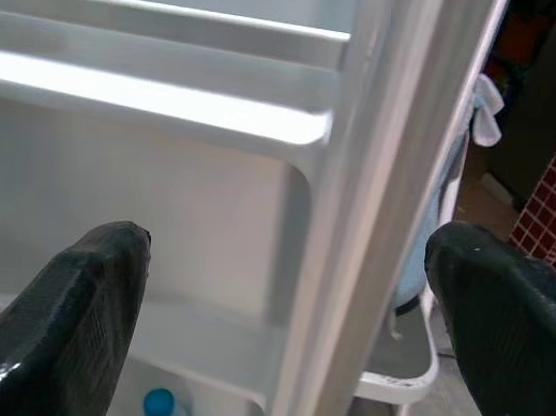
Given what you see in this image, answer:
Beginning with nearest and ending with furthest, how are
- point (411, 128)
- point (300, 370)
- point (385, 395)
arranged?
point (411, 128), point (300, 370), point (385, 395)

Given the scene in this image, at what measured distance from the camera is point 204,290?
0.381 metres

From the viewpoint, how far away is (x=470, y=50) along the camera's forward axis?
0.175 metres

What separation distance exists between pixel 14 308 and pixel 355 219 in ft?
0.570

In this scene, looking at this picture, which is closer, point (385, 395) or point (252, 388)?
point (252, 388)

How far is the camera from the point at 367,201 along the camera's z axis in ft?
0.694

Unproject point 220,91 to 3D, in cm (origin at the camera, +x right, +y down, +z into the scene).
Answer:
(-3.0, -6.0, 22.1)

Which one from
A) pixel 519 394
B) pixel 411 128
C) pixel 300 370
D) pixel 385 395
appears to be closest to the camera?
pixel 519 394

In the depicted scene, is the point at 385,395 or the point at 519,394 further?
the point at 385,395

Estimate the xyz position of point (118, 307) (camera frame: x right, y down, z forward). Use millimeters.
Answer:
(-30, 19, 79)

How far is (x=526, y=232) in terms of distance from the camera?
1287 millimetres

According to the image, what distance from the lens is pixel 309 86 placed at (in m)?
0.217

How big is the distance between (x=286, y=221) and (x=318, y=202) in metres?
0.117

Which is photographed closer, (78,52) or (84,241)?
(84,241)

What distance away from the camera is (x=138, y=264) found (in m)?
0.092

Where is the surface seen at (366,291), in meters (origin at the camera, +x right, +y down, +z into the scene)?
(0.049, 0.047, 0.244)

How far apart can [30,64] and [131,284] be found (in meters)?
0.202

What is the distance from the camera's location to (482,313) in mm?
82

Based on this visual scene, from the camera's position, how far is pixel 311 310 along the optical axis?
260mm

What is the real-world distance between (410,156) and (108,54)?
6.23 inches

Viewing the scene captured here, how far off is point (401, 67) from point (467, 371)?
129mm

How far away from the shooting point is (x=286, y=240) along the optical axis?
0.346 m

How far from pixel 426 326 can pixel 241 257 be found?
17.24 inches
